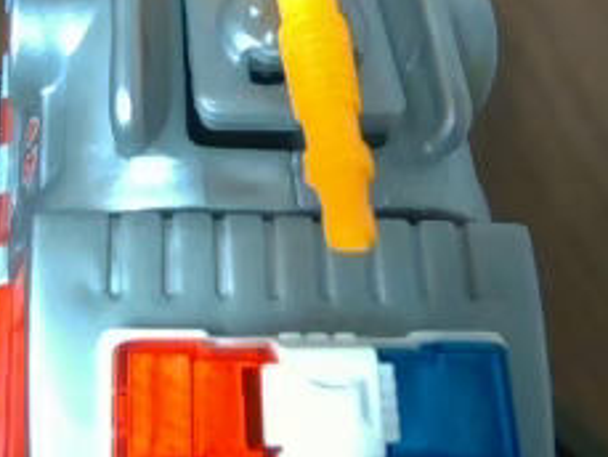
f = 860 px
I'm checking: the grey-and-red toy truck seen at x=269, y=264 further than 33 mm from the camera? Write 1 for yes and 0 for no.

1

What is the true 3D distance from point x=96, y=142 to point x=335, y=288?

about 23 mm

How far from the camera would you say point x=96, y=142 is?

about 70 mm

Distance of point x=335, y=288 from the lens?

about 69 mm

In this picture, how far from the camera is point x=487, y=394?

about 69 mm

